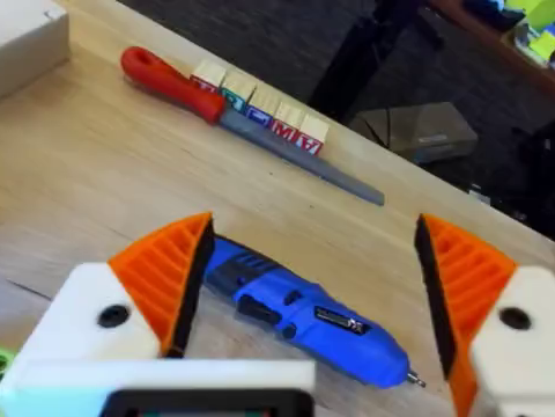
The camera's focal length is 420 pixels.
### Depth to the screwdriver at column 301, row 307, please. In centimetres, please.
32.9 cm

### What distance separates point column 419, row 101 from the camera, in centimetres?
219.1 cm

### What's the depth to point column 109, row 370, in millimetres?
99 mm

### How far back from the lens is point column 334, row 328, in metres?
0.326 m

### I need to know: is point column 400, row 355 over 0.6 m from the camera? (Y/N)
N

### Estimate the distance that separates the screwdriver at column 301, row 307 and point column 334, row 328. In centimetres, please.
3.0 cm

